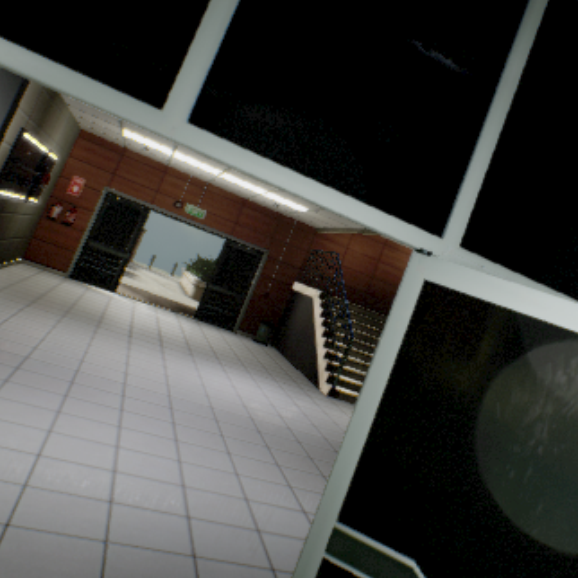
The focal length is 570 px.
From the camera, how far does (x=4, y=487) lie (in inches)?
150

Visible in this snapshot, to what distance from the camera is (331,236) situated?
614 inches

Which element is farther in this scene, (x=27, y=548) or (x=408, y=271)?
(x=27, y=548)

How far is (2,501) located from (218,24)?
3.00 metres

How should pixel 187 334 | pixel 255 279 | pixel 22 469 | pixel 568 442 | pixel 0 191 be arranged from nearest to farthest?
1. pixel 568 442
2. pixel 22 469
3. pixel 0 191
4. pixel 187 334
5. pixel 255 279

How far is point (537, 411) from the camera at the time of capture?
1.88 meters

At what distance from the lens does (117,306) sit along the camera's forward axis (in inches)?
499

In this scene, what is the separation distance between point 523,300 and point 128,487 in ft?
10.8

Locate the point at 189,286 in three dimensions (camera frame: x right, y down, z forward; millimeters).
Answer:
(-4589, -260, 29705)

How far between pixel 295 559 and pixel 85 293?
32.5 feet

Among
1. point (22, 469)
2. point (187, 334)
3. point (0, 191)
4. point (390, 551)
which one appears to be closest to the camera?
point (390, 551)

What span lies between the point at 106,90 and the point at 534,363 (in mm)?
1634

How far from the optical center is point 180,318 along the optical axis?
14242 millimetres

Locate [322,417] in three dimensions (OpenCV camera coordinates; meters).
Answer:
(0.57, 1.88, 8.73)

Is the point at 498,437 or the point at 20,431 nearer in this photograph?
the point at 498,437

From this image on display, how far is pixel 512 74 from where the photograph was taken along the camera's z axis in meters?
2.11

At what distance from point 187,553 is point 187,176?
11939 millimetres

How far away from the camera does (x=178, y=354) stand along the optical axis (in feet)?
31.9

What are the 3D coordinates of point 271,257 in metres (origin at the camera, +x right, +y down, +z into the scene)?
(-0.31, -0.87, 15.31)

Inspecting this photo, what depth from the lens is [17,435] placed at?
4.61 metres

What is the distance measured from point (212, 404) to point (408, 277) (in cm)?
554

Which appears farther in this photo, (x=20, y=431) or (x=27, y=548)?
(x=20, y=431)

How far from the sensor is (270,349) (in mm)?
14535
